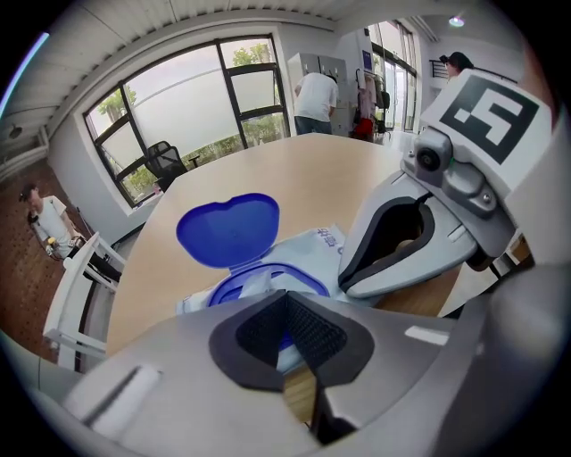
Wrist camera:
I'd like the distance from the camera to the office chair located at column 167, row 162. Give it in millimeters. 1549 mm
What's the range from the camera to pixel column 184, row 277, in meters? 0.187 m
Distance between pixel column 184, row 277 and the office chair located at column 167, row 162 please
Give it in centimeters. 235.2 cm
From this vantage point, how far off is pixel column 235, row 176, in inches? 18.0 in
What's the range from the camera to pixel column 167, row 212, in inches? 14.5 in
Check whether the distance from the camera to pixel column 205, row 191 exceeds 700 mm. No
